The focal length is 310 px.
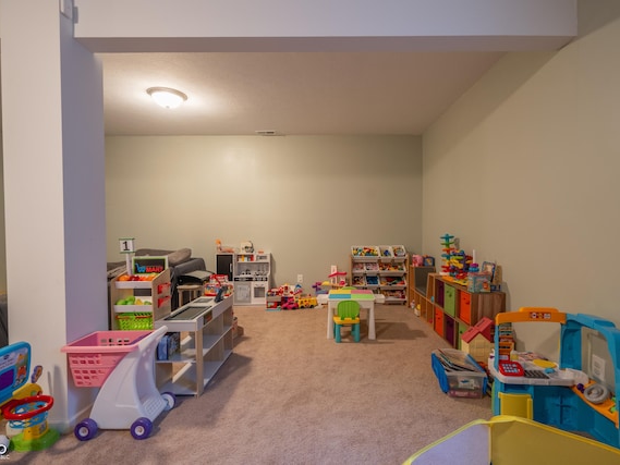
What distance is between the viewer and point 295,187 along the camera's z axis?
527 centimetres

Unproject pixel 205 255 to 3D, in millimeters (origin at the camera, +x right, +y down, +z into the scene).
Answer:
(-1800, 396, 5440)

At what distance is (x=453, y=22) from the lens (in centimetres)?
188

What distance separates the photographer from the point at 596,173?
169cm

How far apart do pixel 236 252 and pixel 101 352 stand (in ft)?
11.2

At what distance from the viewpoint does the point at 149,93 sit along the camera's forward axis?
11.9ft

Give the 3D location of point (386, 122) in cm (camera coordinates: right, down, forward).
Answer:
(114, -164, 454)

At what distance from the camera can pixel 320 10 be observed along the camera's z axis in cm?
194

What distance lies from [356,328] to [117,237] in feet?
14.9

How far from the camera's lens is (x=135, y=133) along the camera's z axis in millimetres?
5263

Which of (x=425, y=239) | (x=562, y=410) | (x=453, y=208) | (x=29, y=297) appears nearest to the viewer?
(x=562, y=410)

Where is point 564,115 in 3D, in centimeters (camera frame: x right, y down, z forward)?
(167, -76, 193)

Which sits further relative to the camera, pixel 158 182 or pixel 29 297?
pixel 158 182

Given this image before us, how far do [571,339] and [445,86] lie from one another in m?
2.75

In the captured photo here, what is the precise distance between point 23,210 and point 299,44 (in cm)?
198

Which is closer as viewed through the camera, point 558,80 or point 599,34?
point 599,34

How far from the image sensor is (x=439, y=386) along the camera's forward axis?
2.29 m

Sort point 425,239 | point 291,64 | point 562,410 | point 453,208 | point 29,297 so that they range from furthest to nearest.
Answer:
point 425,239 → point 453,208 → point 291,64 → point 29,297 → point 562,410

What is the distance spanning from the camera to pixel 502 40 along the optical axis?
1.92m

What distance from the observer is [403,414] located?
1964 mm

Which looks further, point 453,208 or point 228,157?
point 228,157

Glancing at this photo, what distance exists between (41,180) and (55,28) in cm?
90

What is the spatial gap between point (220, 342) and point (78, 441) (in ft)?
3.74
